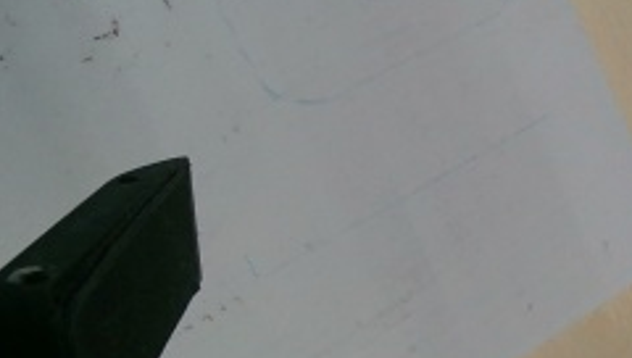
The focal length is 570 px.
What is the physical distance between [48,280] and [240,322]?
0.893 ft

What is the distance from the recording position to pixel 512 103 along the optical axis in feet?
1.13

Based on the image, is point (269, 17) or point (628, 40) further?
point (628, 40)

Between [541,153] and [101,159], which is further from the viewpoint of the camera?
[541,153]

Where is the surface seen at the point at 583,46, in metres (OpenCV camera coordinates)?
(0.172, -0.086, 0.348)

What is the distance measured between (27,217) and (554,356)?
32.7 cm

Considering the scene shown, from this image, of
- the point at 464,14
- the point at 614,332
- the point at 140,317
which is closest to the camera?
the point at 140,317

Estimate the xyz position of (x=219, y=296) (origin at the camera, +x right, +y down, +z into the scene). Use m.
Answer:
(-0.052, 0.065, 0.329)

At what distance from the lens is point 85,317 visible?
0.226 ft

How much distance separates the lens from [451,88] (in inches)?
13.37

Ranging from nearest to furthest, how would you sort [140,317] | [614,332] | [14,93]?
[140,317] < [14,93] < [614,332]

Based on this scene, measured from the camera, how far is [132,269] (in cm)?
7.9

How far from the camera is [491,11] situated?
34.2 centimetres

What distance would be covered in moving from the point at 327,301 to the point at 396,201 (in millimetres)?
70

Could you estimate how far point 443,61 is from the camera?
1.112 feet

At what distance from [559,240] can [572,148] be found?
59mm

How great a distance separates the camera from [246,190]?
329 millimetres

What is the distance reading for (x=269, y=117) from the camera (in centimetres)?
32.9

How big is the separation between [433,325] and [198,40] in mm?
214

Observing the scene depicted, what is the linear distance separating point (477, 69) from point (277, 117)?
12.5 centimetres

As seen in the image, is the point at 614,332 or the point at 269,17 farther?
the point at 614,332

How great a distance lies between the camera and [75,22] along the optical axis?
0.32m

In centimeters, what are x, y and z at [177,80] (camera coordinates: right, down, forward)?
(-7.5, -5.5, 32.4)
